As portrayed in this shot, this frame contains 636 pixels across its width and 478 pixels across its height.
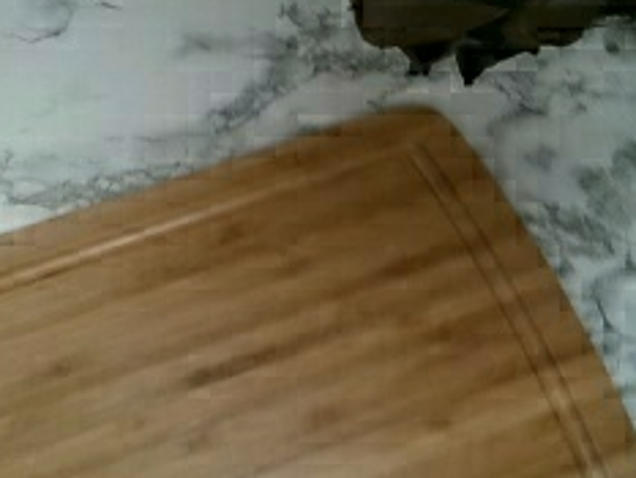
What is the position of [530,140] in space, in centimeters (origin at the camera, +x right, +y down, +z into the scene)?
(9.5, -4.4, 37.7)

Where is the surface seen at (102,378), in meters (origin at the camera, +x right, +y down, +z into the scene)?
(-0.084, 0.054, 0.327)

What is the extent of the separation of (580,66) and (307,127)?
12.9cm

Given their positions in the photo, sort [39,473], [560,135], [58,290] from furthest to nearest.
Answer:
[560,135], [58,290], [39,473]

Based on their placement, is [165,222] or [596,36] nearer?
[165,222]

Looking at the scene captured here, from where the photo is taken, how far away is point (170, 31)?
401 millimetres

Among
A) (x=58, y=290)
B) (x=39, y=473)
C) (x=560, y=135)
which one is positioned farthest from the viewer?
(x=560, y=135)

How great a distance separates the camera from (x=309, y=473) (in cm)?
31.4

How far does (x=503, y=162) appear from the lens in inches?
14.75

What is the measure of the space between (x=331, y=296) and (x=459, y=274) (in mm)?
52

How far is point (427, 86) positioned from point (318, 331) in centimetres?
13.1

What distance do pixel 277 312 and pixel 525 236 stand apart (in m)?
0.105

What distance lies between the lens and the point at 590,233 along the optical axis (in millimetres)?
363

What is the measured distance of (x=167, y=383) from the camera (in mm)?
326

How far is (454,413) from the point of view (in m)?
0.321

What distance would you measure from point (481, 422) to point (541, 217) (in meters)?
0.097

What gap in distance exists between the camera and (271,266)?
341 millimetres

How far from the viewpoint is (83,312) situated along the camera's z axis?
33.6 cm

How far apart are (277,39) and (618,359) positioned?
207 millimetres

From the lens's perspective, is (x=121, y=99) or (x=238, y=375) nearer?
(x=238, y=375)

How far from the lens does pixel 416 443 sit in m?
0.317

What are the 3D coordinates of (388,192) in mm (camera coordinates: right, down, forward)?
(30, -19, 351)

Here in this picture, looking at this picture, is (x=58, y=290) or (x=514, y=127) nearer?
(x=58, y=290)
